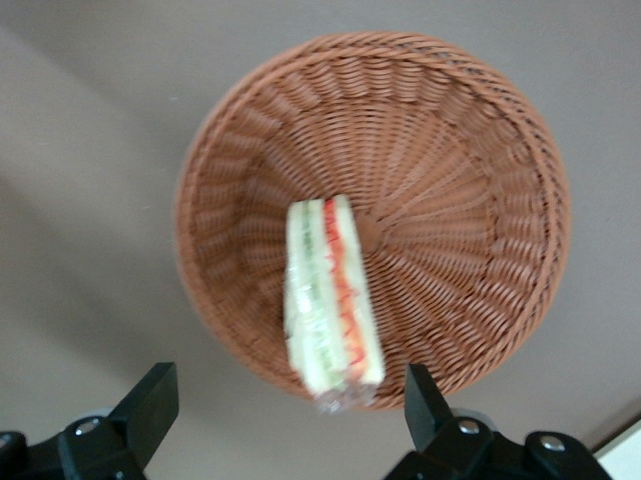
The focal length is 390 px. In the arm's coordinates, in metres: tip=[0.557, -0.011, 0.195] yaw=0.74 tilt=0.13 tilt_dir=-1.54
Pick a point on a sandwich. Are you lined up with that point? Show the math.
Sandwich: pixel (332, 294)
Where the gripper would land: (318, 278)
Error right in the image ≈ 0.010 m
Error up in the image ≈ -0.009 m
Image right, in the arm's axes = (cos(yaw), sin(yaw)) = (cos(0.74), sin(0.74)) = (0.738, 0.674)
Image up, in the arm's axes = (-sin(yaw), cos(yaw)) = (-0.674, 0.738)
Move = error right × image right + error up × image up = 0.010 × (0.738, 0.674) + (-0.009) × (-0.674, 0.738) = (0.013, 0.000) m
New position = tip + move = (0.557, -0.011) + (0.013, 0.000) = (0.570, -0.011) m
Distance to move = √(0.013² + 0.000²) = 0.013 m
Lined up (within 0.02 m)? 0.013 < 0.02, so yes
